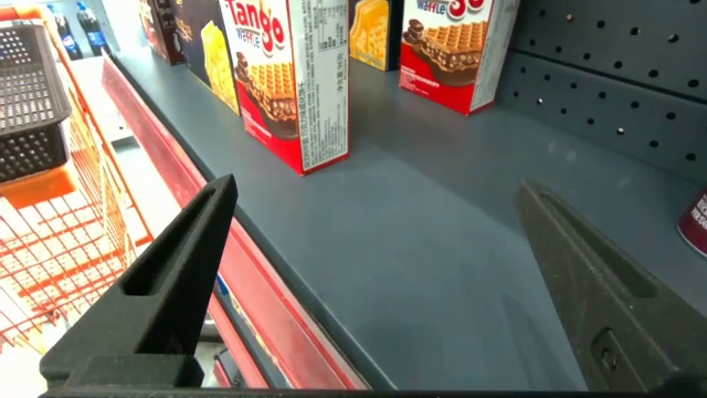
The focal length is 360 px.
Judging by eye, point (588, 330) is 8.5 centimeters from the camera.
The actual distance between point (588, 330) and point (230, 21) is close to 28.0 centimeters.
Relative to the camera, point (306, 215) sits at a depth of 24.5 centimeters.
